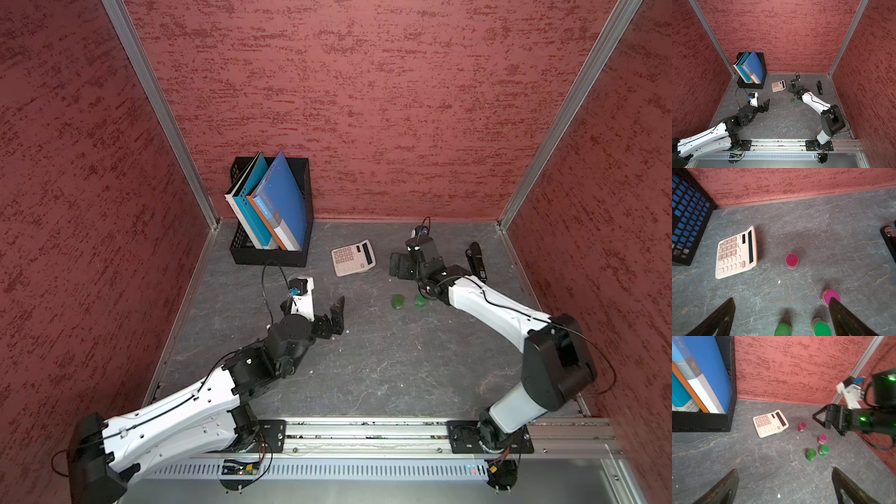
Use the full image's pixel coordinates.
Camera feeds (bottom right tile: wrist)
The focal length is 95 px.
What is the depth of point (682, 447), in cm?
30.1
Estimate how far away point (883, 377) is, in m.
0.171
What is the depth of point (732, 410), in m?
0.420
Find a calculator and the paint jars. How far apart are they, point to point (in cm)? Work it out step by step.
Calculator: at (770, 423), depth ≈ 45.2 cm
Paint jars: at (822, 439), depth ≈ 46.2 cm
Gap across the image ≈ 26.1 cm
Depth gap = 46.2 − 45.2 = 1.0 cm
Straight-line distance = √(gap across the image² + depth gap²) = √(26.1² + 1.0²) = 26.1 cm
